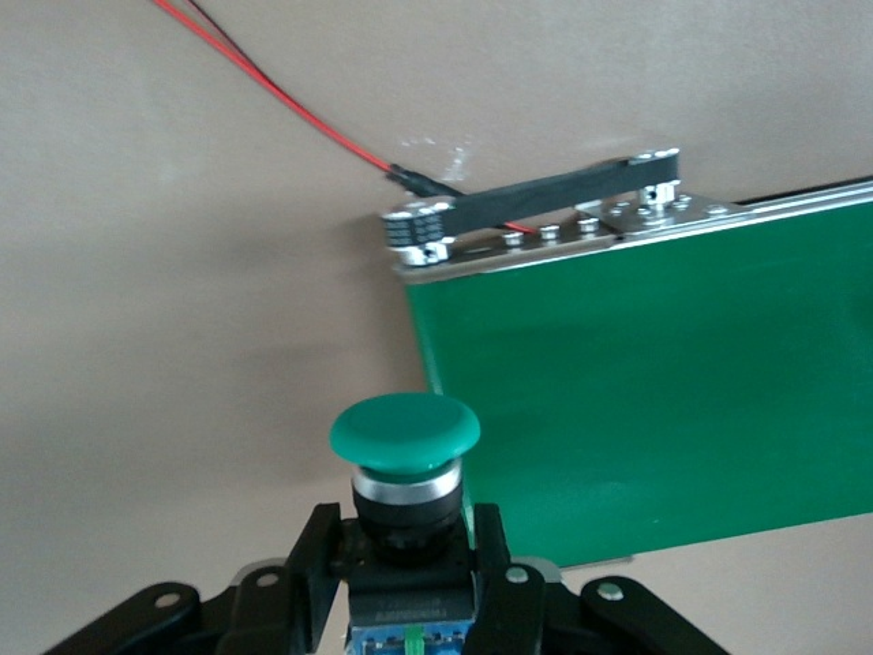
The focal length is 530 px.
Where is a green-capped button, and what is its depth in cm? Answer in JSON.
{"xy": [396, 433], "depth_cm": 13.1}
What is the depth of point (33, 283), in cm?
26.0
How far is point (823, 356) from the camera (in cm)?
21.3
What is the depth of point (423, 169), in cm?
24.7
